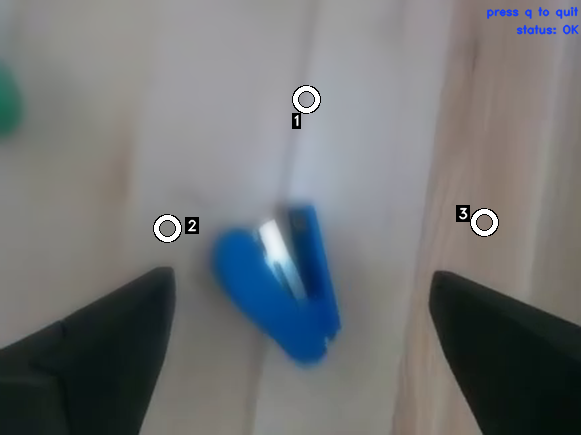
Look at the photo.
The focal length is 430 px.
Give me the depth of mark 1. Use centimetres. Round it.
12 cm.
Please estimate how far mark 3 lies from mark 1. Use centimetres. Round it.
7 cm.
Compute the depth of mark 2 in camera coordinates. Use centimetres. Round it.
11 cm.
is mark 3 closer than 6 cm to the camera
No.
